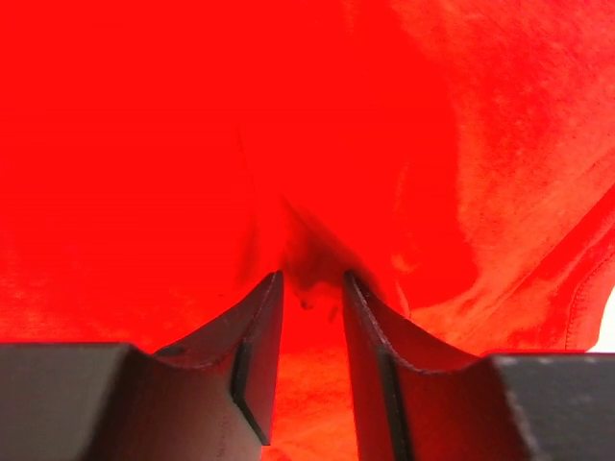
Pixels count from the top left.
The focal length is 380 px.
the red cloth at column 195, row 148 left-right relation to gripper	left
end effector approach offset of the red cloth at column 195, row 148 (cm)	2
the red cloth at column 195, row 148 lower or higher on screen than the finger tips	higher
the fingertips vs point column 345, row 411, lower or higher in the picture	higher
